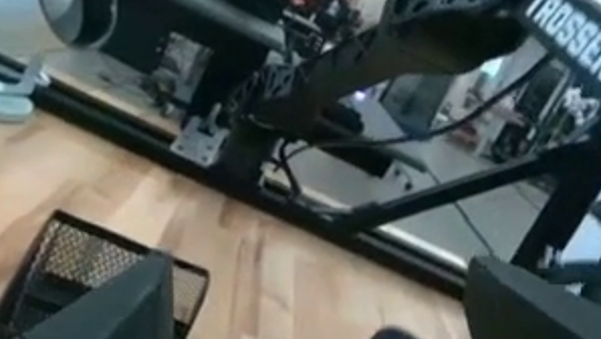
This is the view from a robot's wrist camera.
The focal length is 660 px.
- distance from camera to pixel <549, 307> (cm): 8.5
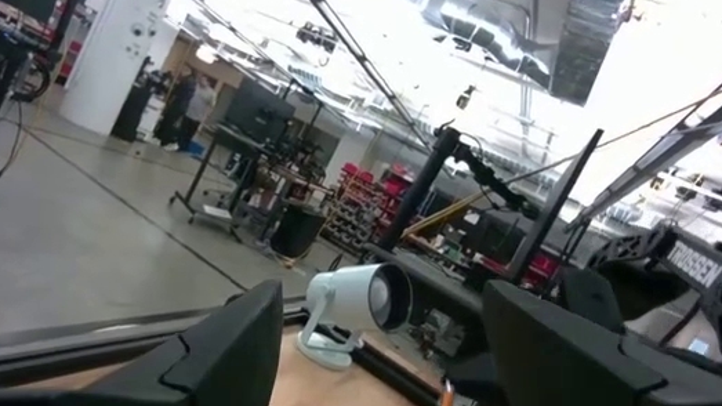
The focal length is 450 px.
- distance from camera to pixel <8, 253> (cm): 218.8
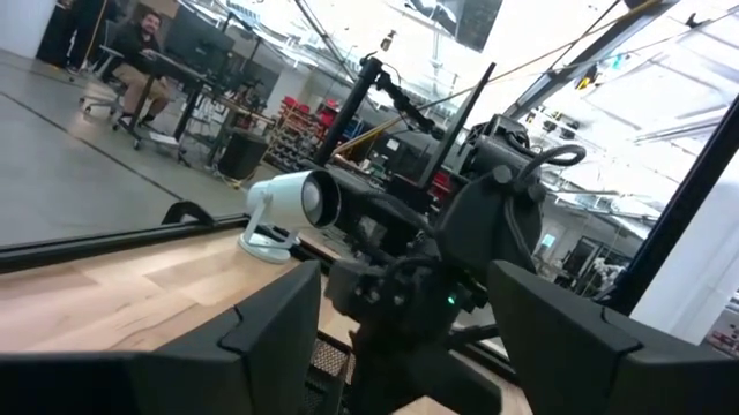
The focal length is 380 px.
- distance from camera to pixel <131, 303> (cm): 39.0
